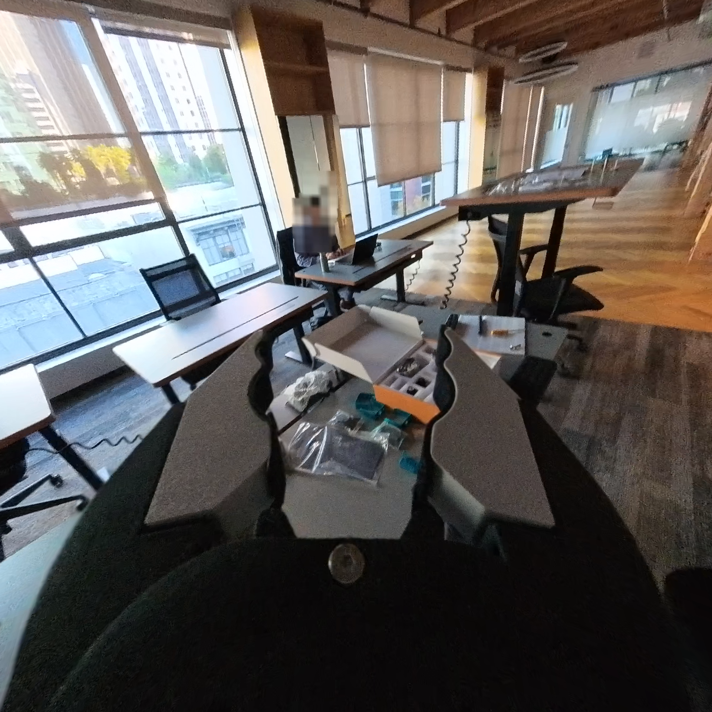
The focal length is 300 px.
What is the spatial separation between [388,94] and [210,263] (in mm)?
4020

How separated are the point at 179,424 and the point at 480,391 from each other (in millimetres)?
88

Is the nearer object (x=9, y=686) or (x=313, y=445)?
(x=9, y=686)

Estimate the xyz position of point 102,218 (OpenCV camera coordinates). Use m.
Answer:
(-2.410, -1.308, 2.844)

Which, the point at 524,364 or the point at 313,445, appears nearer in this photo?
the point at 313,445

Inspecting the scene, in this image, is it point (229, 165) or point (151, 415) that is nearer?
point (151, 415)

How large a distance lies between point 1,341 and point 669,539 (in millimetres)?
4570

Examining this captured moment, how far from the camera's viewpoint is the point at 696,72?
190.56 inches

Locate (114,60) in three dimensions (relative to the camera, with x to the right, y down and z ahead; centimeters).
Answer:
(-212.5, -260.2, 263.2)

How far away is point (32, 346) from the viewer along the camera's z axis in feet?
8.907

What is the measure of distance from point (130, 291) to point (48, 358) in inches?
36.67

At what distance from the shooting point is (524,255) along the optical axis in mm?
3912

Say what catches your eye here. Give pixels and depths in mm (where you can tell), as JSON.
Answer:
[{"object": "grey table", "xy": [346, 505], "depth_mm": 724}, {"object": "open orange-sided parts box", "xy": [404, 398], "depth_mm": 904}, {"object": "seated person", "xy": [312, 239]}, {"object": "clear plastic bag", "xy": [339, 448]}]

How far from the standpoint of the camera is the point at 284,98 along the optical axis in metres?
3.427

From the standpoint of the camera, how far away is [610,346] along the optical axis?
87.26 inches

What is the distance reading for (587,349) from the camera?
2232 mm

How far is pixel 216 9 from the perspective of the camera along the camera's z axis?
2820 mm

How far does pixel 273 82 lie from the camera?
3271mm
